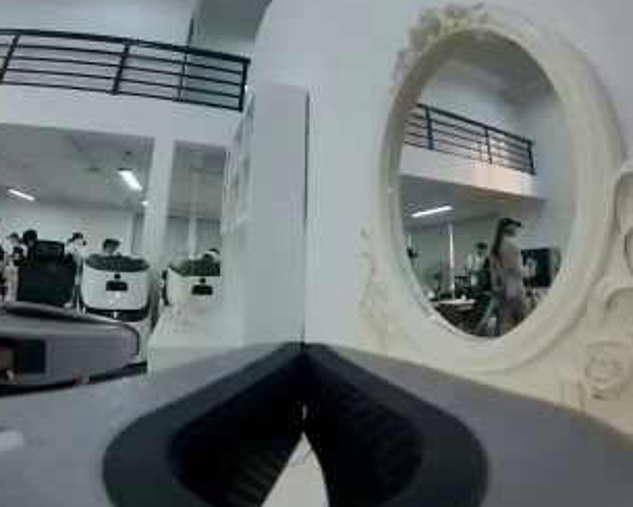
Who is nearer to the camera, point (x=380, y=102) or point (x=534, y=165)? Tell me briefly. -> The nearer one is point (x=534, y=165).
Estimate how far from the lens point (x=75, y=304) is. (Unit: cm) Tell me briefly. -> About 214.4 cm.
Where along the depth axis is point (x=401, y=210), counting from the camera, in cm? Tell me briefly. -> About 73.5 cm.
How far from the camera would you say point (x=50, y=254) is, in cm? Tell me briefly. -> Depth: 207.2 cm.
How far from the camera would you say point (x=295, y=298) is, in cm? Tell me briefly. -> Roughly 130.1 cm from the viewpoint.
